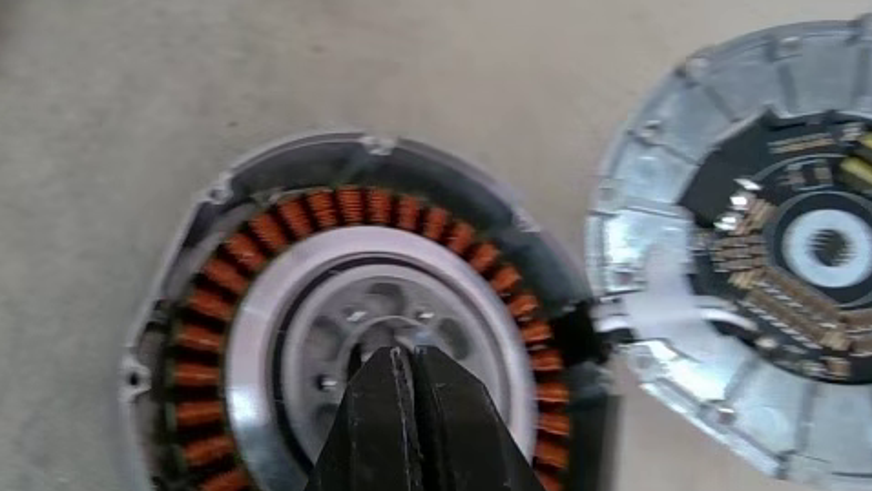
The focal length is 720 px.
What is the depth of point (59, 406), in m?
0.12
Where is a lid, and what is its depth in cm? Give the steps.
Position in the image: (790, 323)
Endpoints: (752, 33), (752, 462)
Size in pixels = 462 − 33 = 429 px
True size ≈ 8.4 cm
Depth = focal length × true size / size in pixels = 720 × 8.4 / 429 = 14.1 cm
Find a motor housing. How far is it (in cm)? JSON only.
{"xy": [321, 320], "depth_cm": 12.1}
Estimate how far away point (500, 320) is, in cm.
13.6
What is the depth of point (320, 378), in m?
0.12
